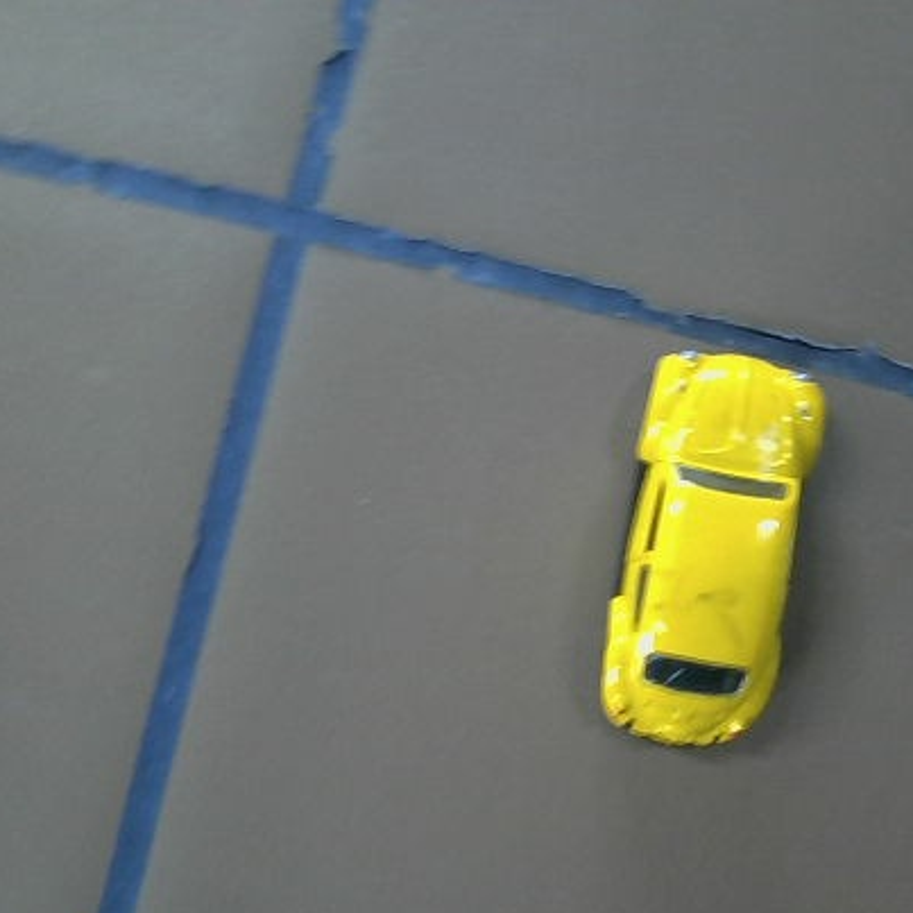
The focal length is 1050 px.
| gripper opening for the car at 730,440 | 4.3 centimeters |
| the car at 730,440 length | 10.7 centimeters |
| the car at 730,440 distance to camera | 27.4 centimeters |
